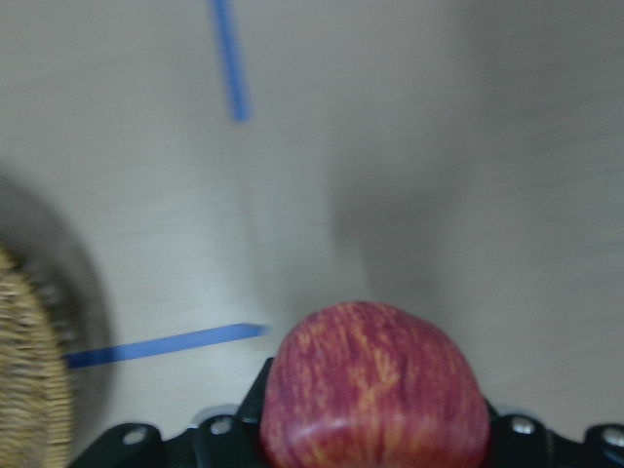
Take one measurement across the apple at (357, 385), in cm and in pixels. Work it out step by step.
Real span: about 5.2 cm
Edges: (267, 385), (477, 385)
Span in pixels = 477 - 267 = 210 px
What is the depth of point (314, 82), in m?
0.244
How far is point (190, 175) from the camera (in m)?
0.261
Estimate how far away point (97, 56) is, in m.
0.253
